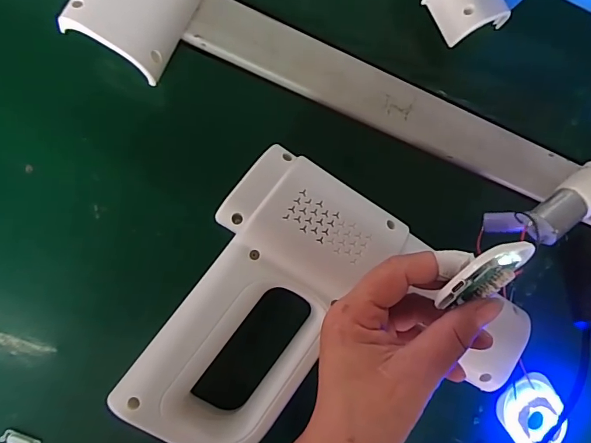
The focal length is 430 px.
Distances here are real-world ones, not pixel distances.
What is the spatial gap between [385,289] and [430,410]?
16.2cm

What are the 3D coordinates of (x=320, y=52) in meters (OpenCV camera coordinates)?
(0.019, -0.124, 0.321)

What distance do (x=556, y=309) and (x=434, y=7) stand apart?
9.87 inches

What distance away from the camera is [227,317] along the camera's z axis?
25.8 centimetres

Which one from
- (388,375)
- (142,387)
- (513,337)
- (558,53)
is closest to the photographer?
(388,375)

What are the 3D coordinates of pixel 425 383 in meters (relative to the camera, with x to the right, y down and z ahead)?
(0.062, 0.078, 0.201)

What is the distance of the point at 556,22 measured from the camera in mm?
360

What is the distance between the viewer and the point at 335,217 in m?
0.255

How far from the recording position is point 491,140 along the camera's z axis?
1.091ft

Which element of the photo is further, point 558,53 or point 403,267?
point 558,53

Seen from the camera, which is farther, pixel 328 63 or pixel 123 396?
pixel 328 63

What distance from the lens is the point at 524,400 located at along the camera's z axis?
30.9 cm

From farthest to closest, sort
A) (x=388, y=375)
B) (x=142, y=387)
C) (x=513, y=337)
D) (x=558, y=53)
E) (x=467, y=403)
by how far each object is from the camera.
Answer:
(x=558, y=53) → (x=467, y=403) → (x=513, y=337) → (x=142, y=387) → (x=388, y=375)

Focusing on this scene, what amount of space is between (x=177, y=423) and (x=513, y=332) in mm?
215

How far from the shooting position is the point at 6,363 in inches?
11.27

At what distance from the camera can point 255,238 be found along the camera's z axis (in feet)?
0.847

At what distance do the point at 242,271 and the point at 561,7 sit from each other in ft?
1.123

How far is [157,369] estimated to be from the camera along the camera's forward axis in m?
0.245

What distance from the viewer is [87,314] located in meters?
0.320

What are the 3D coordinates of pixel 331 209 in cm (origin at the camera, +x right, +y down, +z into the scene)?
(2.2, -0.7, 25.6)

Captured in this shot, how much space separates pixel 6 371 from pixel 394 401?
247 mm

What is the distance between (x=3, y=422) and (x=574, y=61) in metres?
0.509

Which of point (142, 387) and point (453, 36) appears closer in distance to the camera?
point (142, 387)
